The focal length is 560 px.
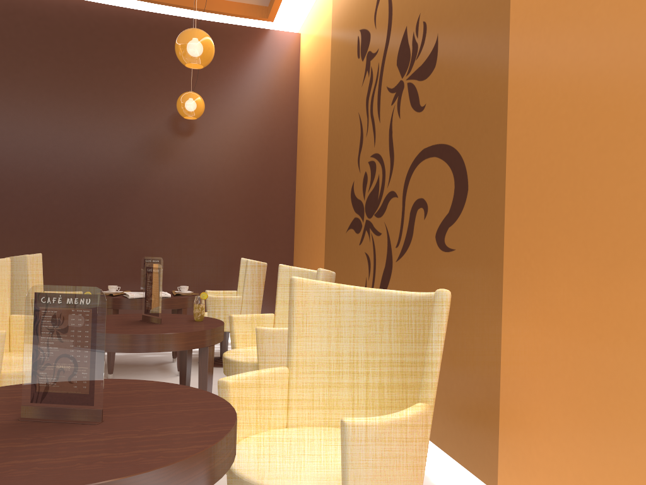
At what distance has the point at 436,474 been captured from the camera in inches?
112

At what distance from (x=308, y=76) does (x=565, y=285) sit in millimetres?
4938

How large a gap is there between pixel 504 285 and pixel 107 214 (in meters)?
5.03

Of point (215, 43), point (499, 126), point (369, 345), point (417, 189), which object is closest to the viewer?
point (369, 345)

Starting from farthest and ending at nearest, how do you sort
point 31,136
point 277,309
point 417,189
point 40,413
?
point 31,136
point 277,309
point 417,189
point 40,413

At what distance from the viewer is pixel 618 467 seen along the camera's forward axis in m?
1.76

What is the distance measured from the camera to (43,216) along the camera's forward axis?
601cm

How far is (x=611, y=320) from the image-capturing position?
1.81 meters

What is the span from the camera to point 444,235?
9.76 feet

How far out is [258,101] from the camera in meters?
6.80

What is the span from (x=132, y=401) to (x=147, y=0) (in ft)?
19.2

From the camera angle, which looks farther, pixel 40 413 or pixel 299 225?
pixel 299 225

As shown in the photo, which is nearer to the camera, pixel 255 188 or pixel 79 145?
pixel 79 145

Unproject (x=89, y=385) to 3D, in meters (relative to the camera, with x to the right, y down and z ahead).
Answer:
(-0.58, 0.36, 1.39)

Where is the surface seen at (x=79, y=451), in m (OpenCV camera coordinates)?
(-0.52, 0.45, 1.19)

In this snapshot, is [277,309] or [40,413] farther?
[277,309]

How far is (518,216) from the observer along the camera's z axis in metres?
2.32

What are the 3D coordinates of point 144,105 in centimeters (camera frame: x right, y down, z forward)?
(-204, -157, 641)

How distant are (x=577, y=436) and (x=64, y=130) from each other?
5.88 metres

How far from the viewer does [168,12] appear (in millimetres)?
6621

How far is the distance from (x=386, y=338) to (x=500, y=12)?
1.57 meters

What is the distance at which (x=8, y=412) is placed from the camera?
145cm

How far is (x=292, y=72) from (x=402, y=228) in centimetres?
401
